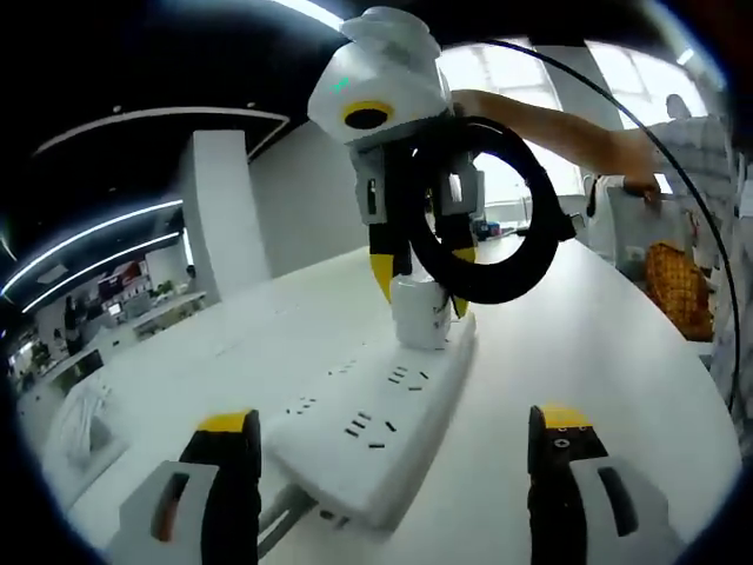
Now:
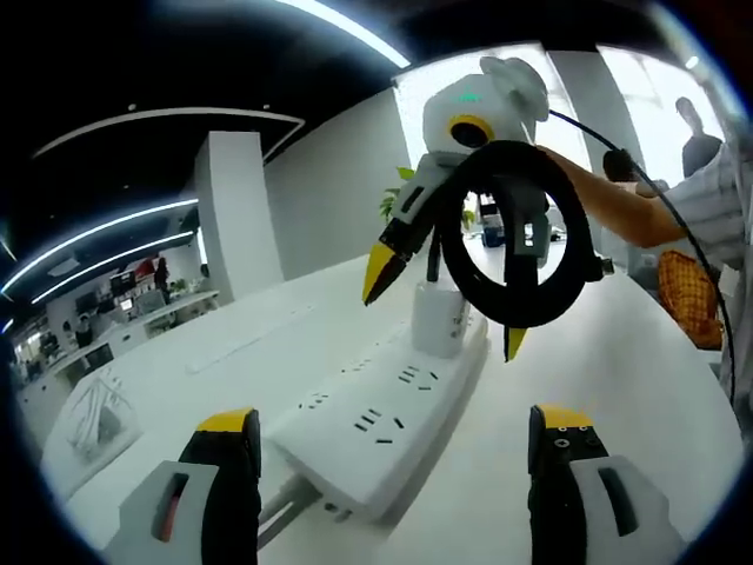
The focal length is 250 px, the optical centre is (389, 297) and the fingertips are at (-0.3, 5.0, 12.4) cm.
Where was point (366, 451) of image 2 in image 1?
[359, 456]
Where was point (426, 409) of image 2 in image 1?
[418, 410]
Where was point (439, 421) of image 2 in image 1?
[431, 423]
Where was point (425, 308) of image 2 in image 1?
[405, 303]
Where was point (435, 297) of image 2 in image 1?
[413, 289]
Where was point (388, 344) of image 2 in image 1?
[375, 343]
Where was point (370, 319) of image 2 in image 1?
[355, 318]
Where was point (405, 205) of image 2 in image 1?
[369, 202]
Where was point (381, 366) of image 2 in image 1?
[369, 367]
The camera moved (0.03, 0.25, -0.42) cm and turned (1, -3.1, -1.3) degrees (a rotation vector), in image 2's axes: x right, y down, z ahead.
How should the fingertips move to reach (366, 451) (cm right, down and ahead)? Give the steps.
Match in image 1: (359, 456)
Lens distortion: too large to triangulate
Estimated depth ≈ 10.2 cm
Right of the camera ≈ -1.1 cm
Down from the camera ≈ 7.3 cm
Offset = (right, down, depth) − fingertips = (-1.1, 7.3, 10.2) − (-0.3, 5.0, 12.4) = (-0.8, 2.3, -2.2) cm
Is that point where the fingertips would close? no
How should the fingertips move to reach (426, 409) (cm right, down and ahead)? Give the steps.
Match in image 1: (418, 410)
Lens distortion: small
With the camera's turn undone = (418, 410) rotated by (-1, 3.1, 1.3) degrees = (429, 417)
Disparity in y = 417 − 409 = 8 px, too small to triangulate
Estimated depth ≈ 13.0 cm
Right of the camera ≈ 2.1 cm
Down from the camera ≈ 6.3 cm
Offset = (right, down, depth) − fingertips = (2.1, 6.3, 13.0) − (-0.3, 5.0, 12.4) = (2.4, 1.3, 0.6) cm
Is that point where the fingertips would close? maybe
